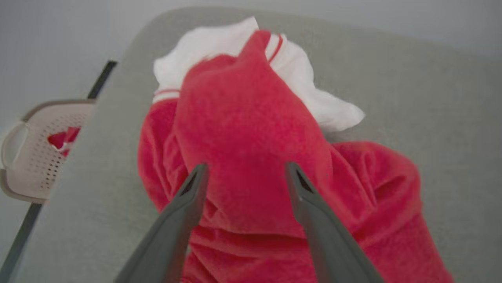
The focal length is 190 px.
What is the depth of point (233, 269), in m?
0.134
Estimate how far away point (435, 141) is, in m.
0.202
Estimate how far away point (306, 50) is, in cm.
26.8
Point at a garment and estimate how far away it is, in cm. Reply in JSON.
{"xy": [243, 133], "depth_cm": 13.0}
